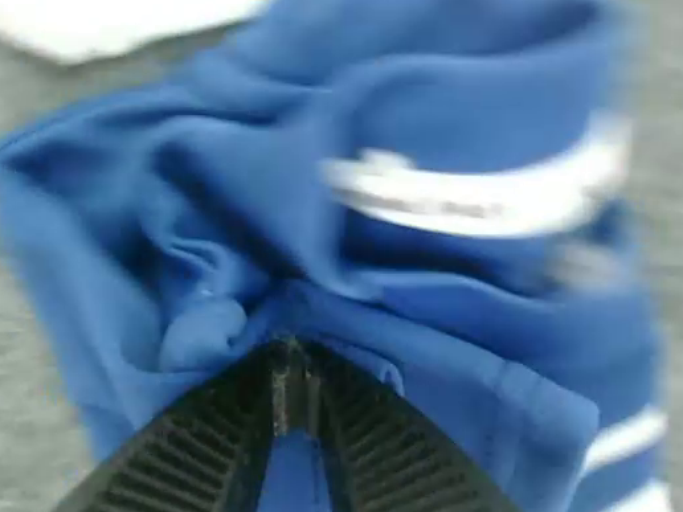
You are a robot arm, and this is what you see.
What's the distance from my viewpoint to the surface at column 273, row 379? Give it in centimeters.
About 11.6 cm.

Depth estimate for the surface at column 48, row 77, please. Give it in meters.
About 0.111 m.

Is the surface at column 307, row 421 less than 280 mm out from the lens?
Yes.

